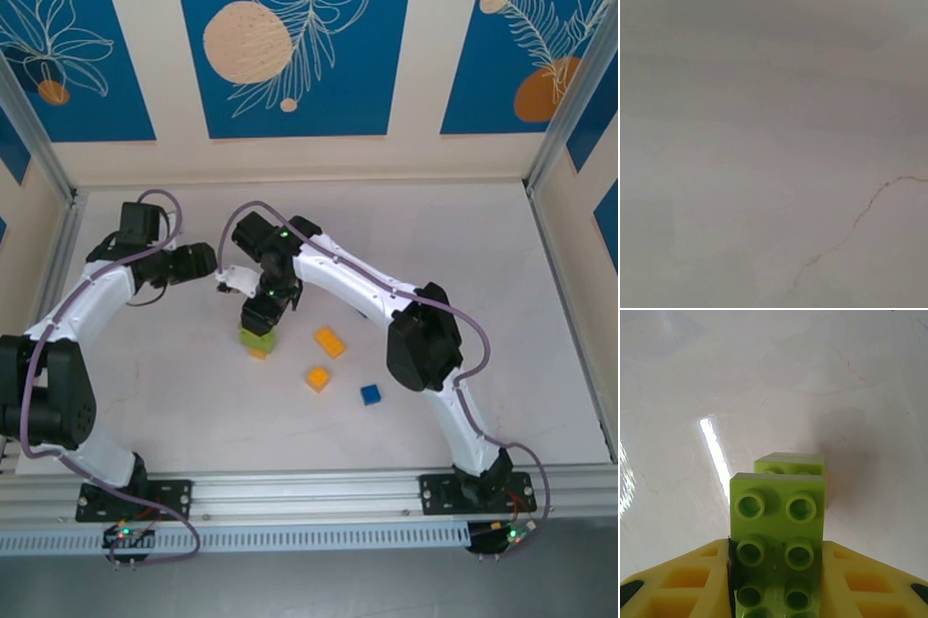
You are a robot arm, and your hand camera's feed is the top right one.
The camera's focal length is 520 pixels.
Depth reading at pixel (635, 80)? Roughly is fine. Around 217mm
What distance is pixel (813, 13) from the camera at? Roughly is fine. Around 240mm
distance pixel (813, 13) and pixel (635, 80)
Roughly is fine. Around 85mm
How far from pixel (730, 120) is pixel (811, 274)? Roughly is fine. Around 76mm
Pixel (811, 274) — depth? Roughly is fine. Around 225mm
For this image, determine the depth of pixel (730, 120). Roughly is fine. Around 225mm
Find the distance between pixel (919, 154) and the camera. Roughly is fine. Around 245mm
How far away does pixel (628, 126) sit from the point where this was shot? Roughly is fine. Around 214mm
